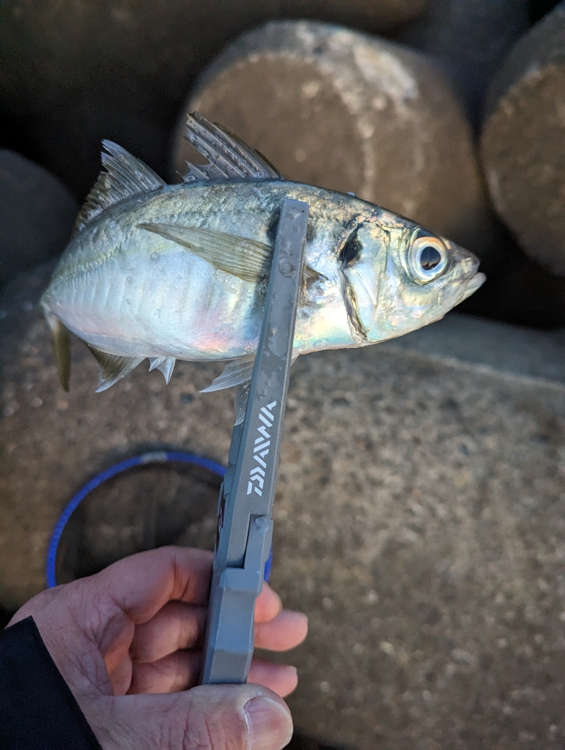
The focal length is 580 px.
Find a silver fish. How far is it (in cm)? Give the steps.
Location: (224, 260)
Edge pixels: (56, 269), (476, 266)
Span in the image = √((476 − 56)² + (269 − 266)²) = 420 px
Physical span ≈ 15.7 cm
Distance = focal length × physical span / span in the image = 580 × 15.7 / 420 = 21.7 cm
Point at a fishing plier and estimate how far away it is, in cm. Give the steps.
Location: (253, 465)
Edge pixels: (216, 682), (294, 202)
Span in the image = √((294 − 216)² + (682 − 202)²) = 486 px
Physical span ≈ 17.3 cm
Distance = focal length × physical span / span in the image = 580 × 17.3 / 486 = 20.6 cm
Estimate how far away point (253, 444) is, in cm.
20.7
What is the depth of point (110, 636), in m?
0.25
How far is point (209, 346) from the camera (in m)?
0.22
